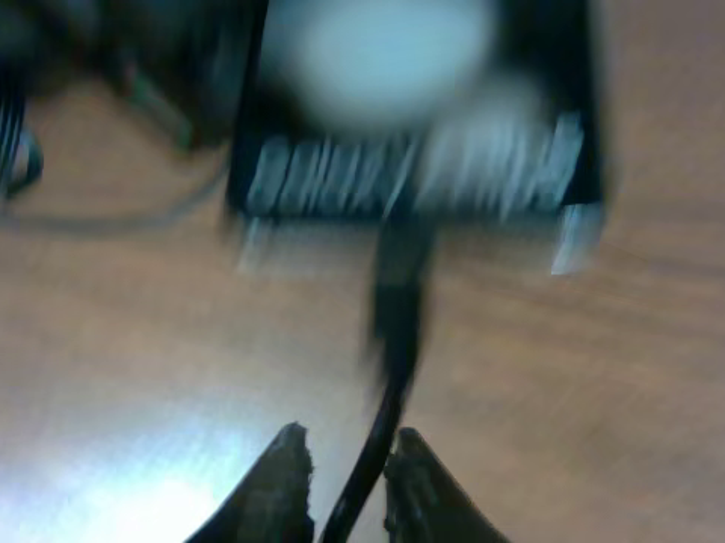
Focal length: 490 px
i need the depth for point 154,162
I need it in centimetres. I'd estimate 35.3 centimetres.
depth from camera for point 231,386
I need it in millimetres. Approximately 274 millimetres.
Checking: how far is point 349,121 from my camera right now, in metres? Point 349,121 sits about 0.100 metres away.
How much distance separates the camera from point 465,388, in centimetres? Looks like 20.9 centimetres.
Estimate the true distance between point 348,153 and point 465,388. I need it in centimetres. 14.1 centimetres
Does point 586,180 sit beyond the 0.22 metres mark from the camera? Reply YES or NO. NO
